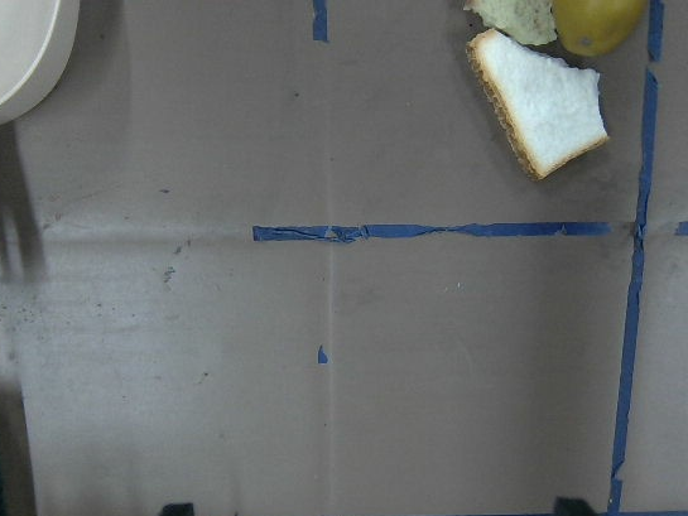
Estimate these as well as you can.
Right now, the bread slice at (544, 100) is 35 centimeters from the gripper tips.
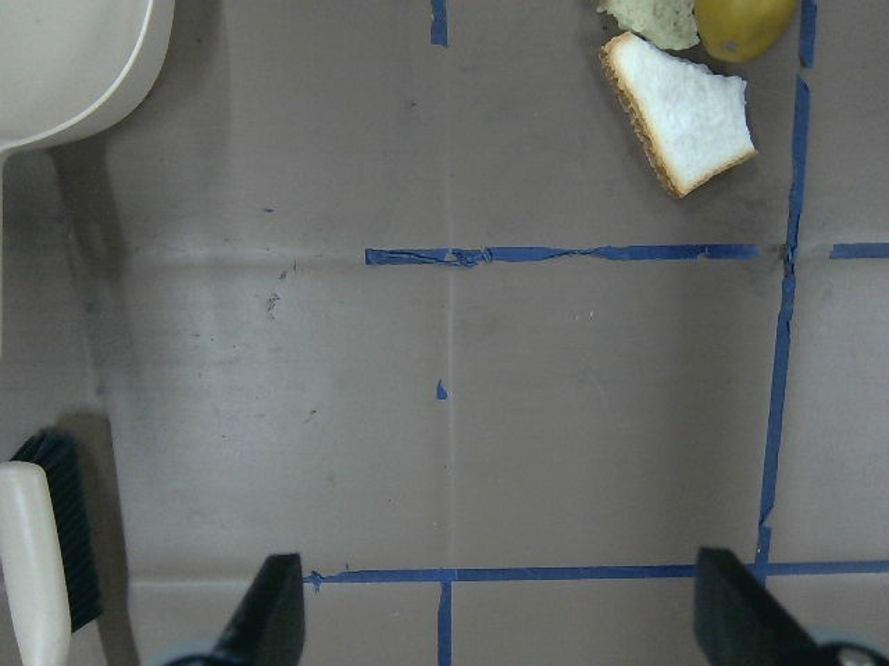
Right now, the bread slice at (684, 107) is 35 centimeters from the gripper tips.
